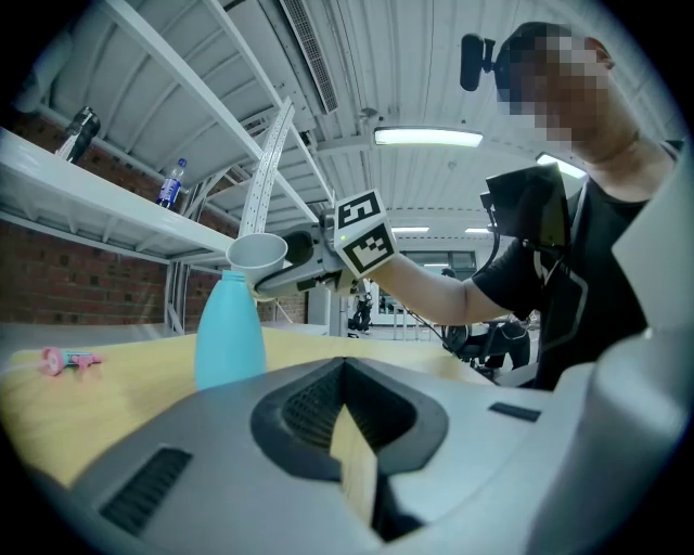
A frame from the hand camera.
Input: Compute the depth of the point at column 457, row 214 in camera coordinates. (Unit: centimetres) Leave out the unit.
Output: 325.9
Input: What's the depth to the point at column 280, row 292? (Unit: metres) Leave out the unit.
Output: 0.207
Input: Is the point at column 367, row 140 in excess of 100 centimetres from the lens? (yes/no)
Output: yes
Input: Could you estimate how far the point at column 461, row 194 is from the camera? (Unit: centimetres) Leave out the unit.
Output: 271.0
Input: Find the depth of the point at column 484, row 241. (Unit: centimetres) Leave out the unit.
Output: 417.7
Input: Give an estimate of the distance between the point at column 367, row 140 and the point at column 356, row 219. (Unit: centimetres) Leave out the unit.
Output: 225.6
